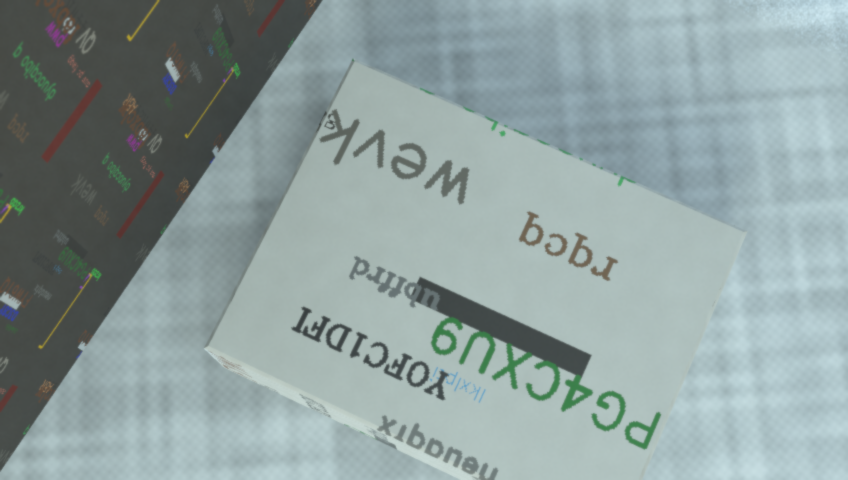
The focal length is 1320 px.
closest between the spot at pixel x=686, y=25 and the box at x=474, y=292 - The box at x=474, y=292.
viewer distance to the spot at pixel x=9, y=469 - 11.6 in.
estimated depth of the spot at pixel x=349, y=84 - 11.2 in.
